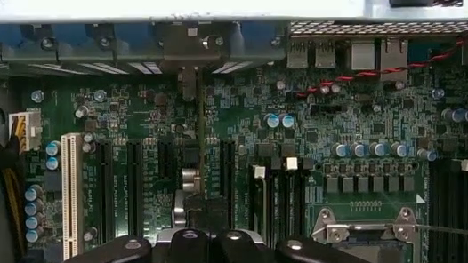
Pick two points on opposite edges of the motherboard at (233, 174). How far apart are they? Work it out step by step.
True span ~ 27.5 cm
Opposite edges: (25, 180), (430, 170)
Span in pixels = sqrt((430 - 25)**2 + (180 - 170)**2) = 405 px
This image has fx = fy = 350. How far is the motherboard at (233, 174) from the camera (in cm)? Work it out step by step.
Depth = focal length * true span / span in pixels = 350 * 27.5 / 405 = 23.8 cm
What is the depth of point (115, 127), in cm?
23.4
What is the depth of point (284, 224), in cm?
23.3
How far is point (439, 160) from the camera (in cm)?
23.5
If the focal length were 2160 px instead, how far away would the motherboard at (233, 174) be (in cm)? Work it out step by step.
Depth = focal length * true span / span in pixels = 2160 * 27.5 / 405 = 146.7 cm
